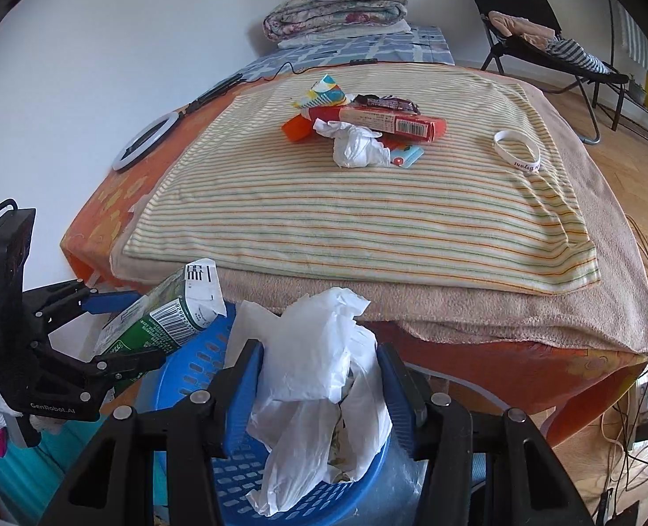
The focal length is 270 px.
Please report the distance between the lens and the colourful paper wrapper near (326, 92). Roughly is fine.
The depth is 0.20 m.
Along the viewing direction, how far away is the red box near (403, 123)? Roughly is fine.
Roughly 0.23 m.
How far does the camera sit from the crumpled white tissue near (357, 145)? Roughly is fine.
0.24 m from the camera.
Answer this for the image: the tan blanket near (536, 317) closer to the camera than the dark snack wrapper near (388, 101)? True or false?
true
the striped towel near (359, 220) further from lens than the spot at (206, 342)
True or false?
false
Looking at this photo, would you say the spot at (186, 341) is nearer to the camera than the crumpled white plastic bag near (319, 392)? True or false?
false
